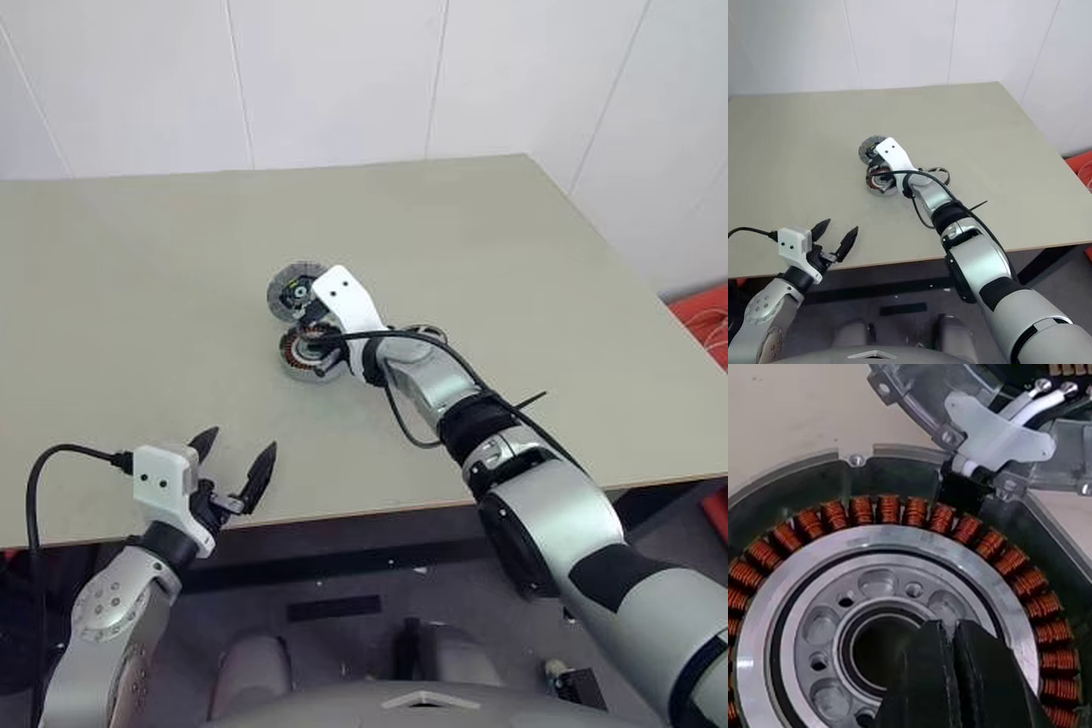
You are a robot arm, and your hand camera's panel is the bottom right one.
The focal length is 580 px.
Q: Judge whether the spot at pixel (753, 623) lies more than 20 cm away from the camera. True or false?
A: False.
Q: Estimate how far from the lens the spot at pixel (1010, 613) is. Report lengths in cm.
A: It's roughly 10.8 cm from the lens.
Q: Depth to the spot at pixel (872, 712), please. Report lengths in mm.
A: Maybe 98 mm.
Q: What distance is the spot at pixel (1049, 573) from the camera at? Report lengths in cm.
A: Around 11.9 cm.
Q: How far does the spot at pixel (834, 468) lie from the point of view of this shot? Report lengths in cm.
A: That's 11.7 cm.
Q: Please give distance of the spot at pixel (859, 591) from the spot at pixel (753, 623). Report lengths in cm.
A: About 2.0 cm.
